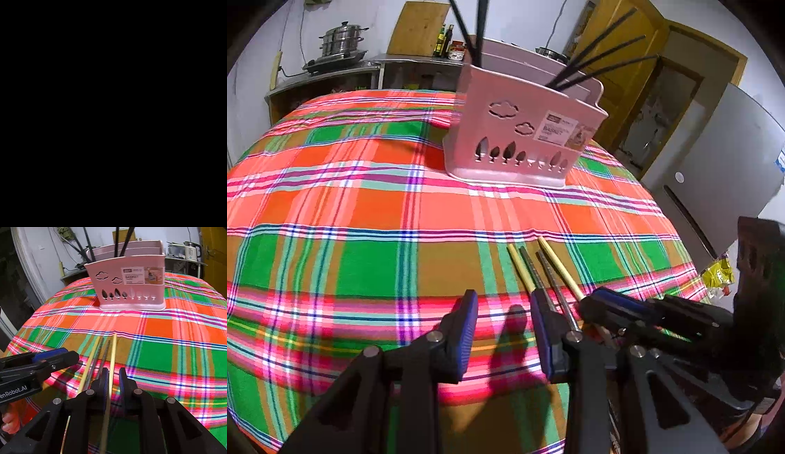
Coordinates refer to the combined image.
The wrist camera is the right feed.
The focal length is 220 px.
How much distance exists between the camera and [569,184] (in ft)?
0.851

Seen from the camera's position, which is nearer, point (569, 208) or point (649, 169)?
point (569, 208)

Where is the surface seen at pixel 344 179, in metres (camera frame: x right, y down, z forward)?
(-0.144, -0.054, 0.151)

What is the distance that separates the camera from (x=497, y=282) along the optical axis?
145 millimetres

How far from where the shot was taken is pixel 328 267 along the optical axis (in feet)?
0.353

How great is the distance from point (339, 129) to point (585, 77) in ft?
0.955

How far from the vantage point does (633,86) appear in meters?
1.243

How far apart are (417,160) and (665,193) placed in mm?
1168

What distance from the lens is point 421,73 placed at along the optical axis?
3.338 ft

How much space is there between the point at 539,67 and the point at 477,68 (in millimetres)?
125

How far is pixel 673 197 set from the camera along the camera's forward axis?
827mm

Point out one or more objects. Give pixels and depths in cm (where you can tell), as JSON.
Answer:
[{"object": "pink utensil basket", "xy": [522, 129], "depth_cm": 17.7}, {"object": "steel pot", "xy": [341, 39]}, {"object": "grey fridge", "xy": [715, 164]}]

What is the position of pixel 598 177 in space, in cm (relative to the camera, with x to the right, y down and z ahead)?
(15.3, -9.9, 31.1)

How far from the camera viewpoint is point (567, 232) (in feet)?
0.660

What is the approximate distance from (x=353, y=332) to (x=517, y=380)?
0.100m

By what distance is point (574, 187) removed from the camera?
0.855ft

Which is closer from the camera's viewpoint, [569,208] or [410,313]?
[410,313]

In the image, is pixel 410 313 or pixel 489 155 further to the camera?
pixel 489 155
